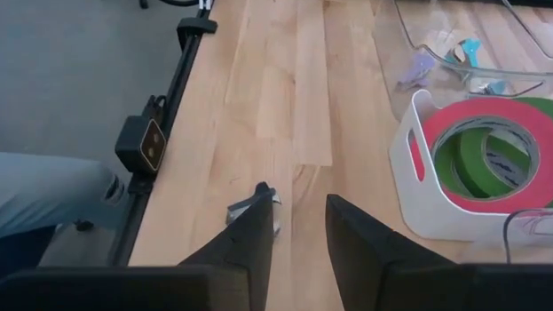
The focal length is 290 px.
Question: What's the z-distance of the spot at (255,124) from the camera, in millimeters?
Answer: It's about 364 millimeters away.

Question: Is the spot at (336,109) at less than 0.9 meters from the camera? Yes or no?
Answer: yes

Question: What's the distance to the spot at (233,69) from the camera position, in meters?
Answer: Around 0.419 meters.

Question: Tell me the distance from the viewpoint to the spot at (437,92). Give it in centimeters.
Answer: Approximately 32.5 centimeters.

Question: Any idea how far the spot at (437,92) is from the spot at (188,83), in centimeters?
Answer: My estimate is 31.4 centimeters.

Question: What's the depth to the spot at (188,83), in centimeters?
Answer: Depth: 39.9 centimeters.

